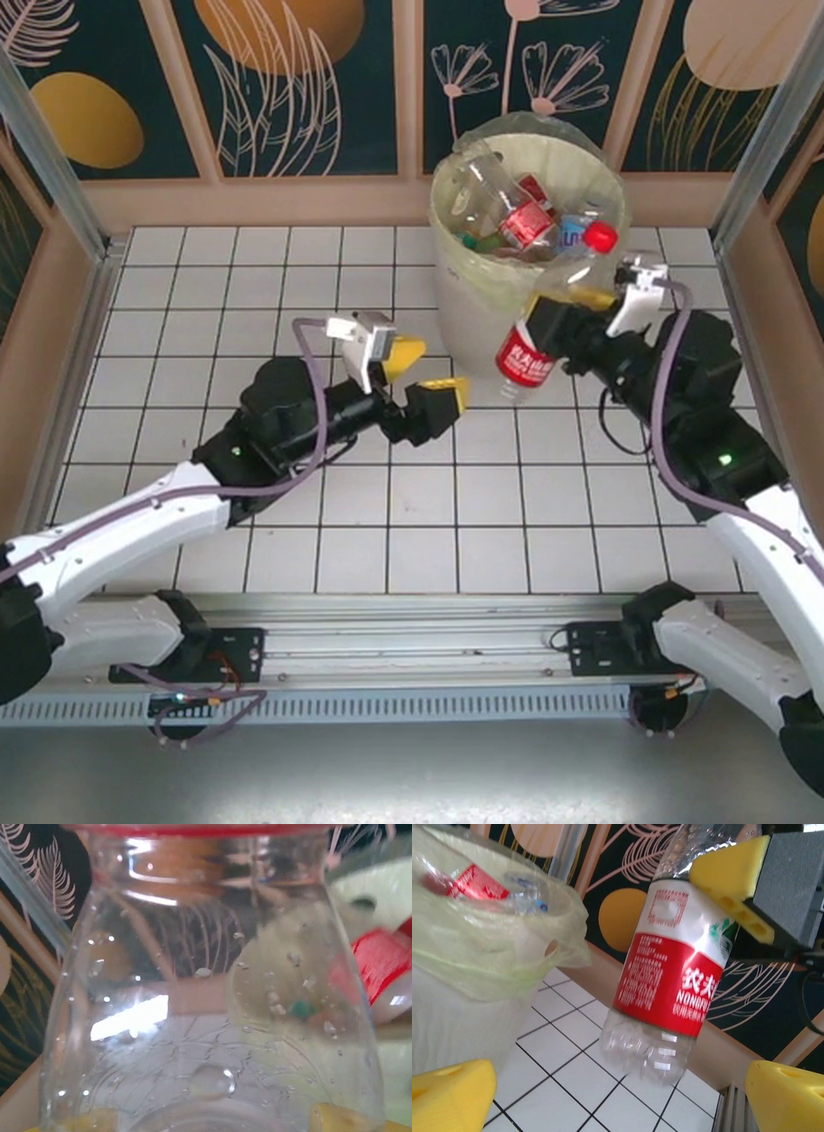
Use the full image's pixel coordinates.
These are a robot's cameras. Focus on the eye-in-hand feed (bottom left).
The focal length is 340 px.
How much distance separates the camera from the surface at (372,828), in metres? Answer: about 0.47 m
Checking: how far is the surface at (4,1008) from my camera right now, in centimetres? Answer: about 77 cm
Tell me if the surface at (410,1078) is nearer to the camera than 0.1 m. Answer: no
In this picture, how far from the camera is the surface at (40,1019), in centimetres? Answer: about 83 cm
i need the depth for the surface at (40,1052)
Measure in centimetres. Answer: about 82 cm
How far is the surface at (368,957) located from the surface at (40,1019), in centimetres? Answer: about 79 cm
